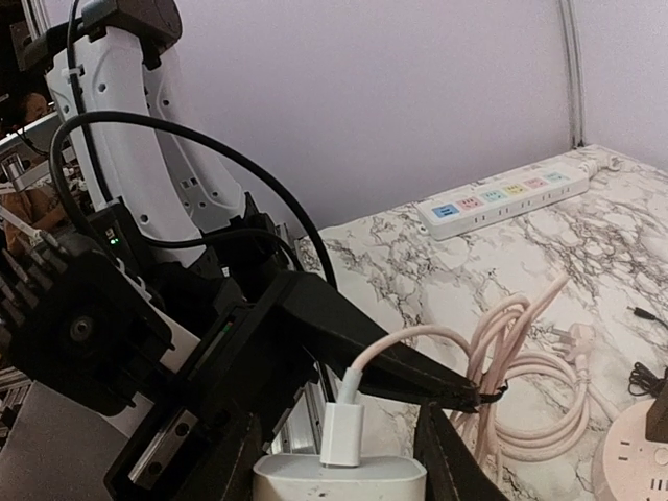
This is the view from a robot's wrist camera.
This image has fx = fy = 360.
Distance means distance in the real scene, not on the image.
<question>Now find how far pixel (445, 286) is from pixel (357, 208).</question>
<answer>about 0.325 m</answer>
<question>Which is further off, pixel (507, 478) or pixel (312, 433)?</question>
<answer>pixel (312, 433)</answer>
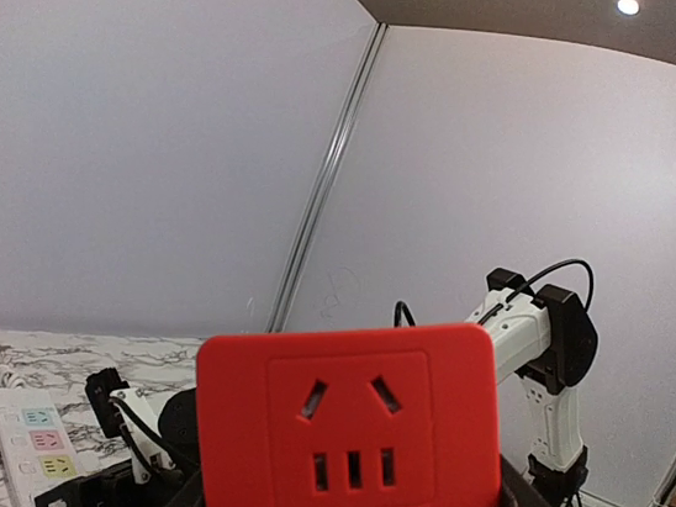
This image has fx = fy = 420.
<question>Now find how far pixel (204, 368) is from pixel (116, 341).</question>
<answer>about 0.749 m</answer>
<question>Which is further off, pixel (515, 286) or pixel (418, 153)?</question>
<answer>pixel (418, 153)</answer>
